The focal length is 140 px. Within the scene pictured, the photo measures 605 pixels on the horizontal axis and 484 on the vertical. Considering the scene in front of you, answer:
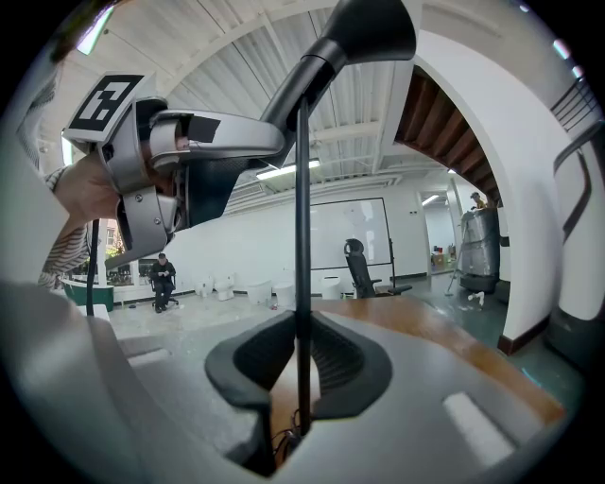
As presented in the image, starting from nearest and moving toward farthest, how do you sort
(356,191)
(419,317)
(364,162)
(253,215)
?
(419,317), (364,162), (356,191), (253,215)

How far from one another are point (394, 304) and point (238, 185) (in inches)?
141.74

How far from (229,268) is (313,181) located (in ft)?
11.51

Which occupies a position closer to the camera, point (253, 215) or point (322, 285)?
point (322, 285)

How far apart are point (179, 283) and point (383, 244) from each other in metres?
5.42

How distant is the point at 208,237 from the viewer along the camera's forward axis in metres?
4.35

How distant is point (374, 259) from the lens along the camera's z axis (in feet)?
5.81

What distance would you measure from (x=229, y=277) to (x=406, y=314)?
4.17 m

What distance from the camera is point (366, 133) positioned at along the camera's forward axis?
1.77 metres

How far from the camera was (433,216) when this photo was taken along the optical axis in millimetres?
3043

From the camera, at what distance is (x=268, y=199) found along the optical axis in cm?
358.2

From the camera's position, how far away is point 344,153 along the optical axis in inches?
97.41

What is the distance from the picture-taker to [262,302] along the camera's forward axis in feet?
10.11

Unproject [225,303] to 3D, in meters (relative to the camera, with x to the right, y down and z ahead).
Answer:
(-1.890, 1.506, 3.038)

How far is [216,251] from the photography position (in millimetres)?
4201

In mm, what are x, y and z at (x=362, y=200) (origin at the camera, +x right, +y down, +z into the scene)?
(815, -566, 1847)

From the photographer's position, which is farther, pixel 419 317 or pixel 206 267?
pixel 206 267

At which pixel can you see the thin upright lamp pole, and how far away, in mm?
(301,237), 104 mm
